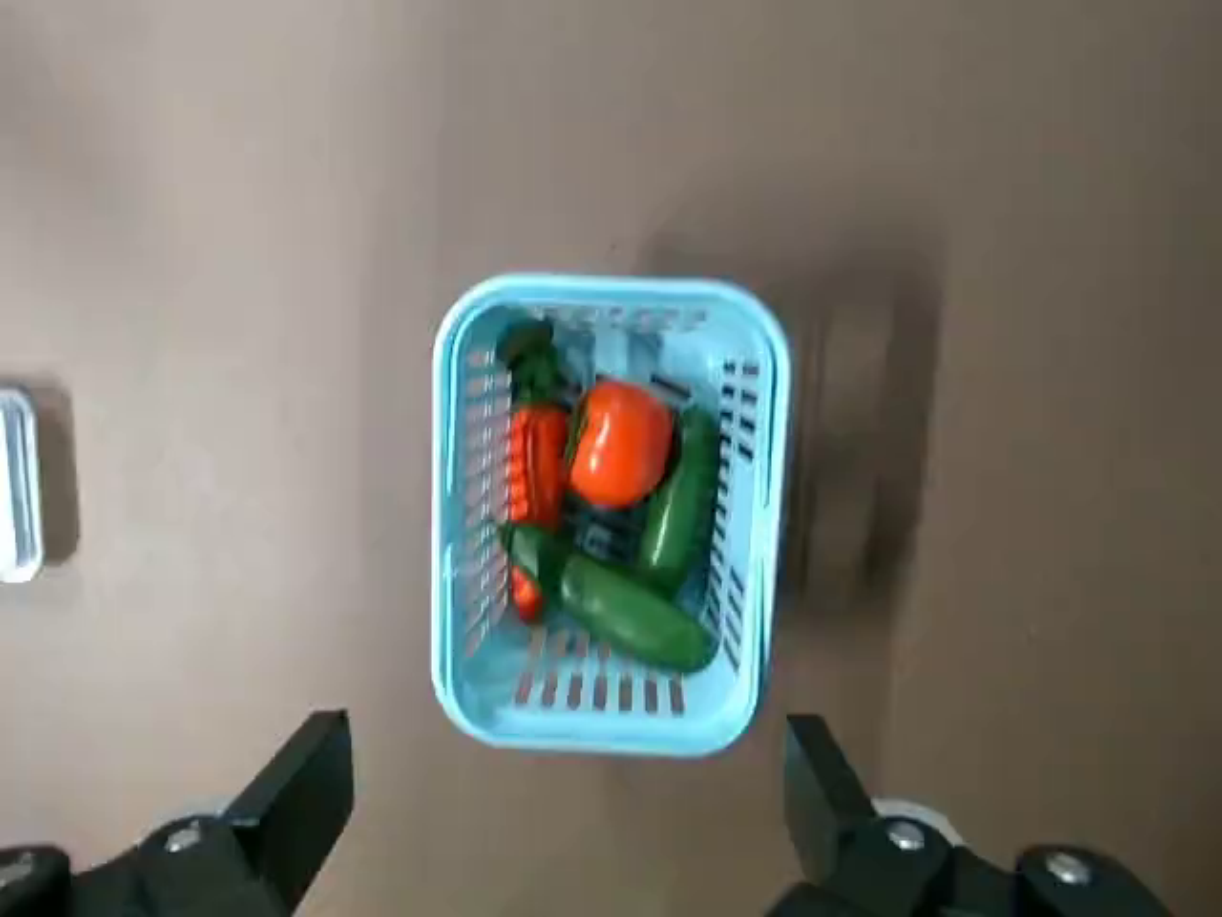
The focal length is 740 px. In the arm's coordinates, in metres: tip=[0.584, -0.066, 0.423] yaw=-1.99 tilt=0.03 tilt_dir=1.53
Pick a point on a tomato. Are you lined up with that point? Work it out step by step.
Tomato: pixel (621, 449)
Going straight down, the gripper lands at: (616, 478)
Offset right in the image: about 0.003 m
Offset up in the image: about 0.020 m
Image right, in the arm's axes = (cos(yaw), sin(yaw)) = (cos(-1.99), sin(-1.99)) = (-0.407, -0.913)
Image up, in the arm's axes = (-sin(yaw), cos(yaw)) = (0.913, -0.407)
Move = offset right * image right + offset up * image up = 0.003 * (-0.407, -0.913) + 0.020 * (0.913, -0.407) = (0.017, -0.011) m
New position = tip + move = (0.584, -0.066) + (0.017, -0.011) = (0.601, -0.077) m
Length of the move = sqrt(0.017^2 + (-0.011)^2) = 0.02025 m
Lined up (within 0.02 m)? 0.02025 >= 0.02, so no
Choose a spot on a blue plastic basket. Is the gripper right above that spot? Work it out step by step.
Blue plastic basket: pixel (520, 686)
Going straight down, the gripper lands at: (616, 478)
Offset right in the image: about -0.064 m
Offset up in the image: about -0.132 m
Image right, in the arm's axes = (cos(yaw), sin(yaw)) = (cos(-1.99), sin(-1.99)) = (-0.407, -0.913)
Image up, in the arm's axes = (-sin(yaw), cos(yaw)) = (0.913, -0.407)
Move = offset right * image right + offset up * image up = -0.064 * (-0.407, -0.913) + (-0.132) * (0.913, -0.407) = (-0.094, 0.112) m
New position = tip + move = (0.584, -0.066) + (-0.094, 0.112) = (0.490, 0.046) m
Length of the move = sqrt((-0.094)^2 + 0.112^2) = 0.146 m
Lined up (within 0.02 m)? 0.146 >= 0.02, so no
